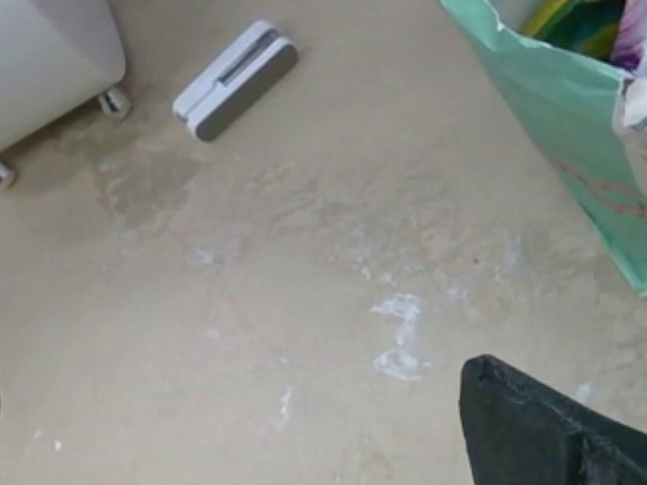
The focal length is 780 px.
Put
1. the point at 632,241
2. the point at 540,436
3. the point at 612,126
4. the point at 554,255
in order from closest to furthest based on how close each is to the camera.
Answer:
the point at 540,436, the point at 612,126, the point at 632,241, the point at 554,255

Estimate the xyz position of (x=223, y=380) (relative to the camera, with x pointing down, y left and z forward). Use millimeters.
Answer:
(99, 72, 553)

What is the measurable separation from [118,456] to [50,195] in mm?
239

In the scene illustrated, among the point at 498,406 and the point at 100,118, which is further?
the point at 100,118

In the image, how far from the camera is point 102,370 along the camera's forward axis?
586 mm

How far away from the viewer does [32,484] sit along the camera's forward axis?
57.0 centimetres

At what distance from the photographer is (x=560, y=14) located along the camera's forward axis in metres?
0.410

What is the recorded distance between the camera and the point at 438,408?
1.651 feet

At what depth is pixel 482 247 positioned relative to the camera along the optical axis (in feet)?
1.745

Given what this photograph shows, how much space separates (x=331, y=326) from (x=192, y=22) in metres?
0.305

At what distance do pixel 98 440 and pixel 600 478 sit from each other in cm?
52.5

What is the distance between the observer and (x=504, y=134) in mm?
555

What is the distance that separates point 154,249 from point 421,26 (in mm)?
264

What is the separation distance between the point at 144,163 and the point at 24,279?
14.1cm

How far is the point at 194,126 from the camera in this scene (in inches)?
23.82

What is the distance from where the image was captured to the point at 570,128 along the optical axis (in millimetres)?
358

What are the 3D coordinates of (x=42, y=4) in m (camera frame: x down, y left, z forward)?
(-0.159, 0.187, 0.513)

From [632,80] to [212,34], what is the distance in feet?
1.412

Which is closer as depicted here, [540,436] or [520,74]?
[540,436]

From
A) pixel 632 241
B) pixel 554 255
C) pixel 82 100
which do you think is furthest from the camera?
pixel 82 100

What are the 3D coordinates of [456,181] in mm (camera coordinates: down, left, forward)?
(-41, -90, 553)

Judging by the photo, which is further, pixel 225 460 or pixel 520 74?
pixel 225 460

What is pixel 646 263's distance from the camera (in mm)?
476
